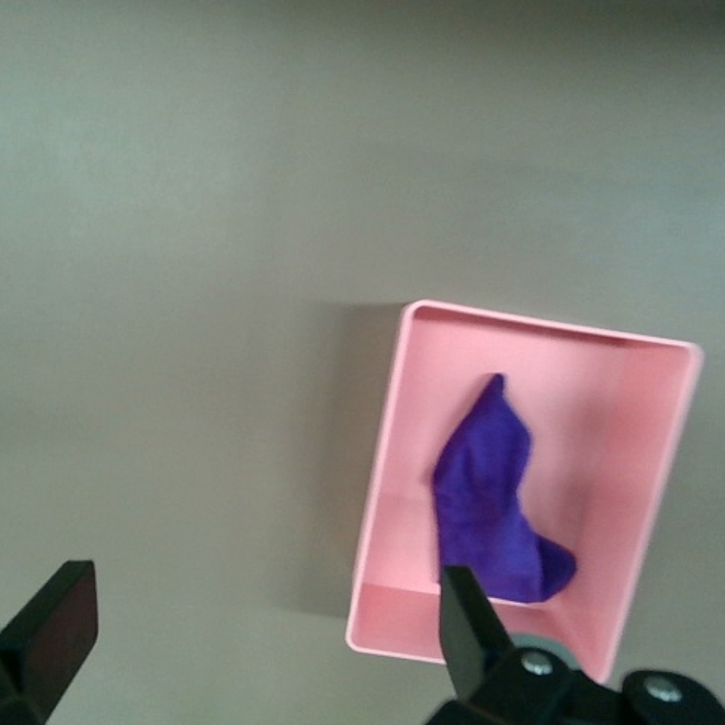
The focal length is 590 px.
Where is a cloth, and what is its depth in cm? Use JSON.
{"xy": [485, 535], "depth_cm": 57.5}
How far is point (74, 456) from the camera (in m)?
0.606
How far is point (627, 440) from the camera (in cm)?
54.6
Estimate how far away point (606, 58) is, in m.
0.523
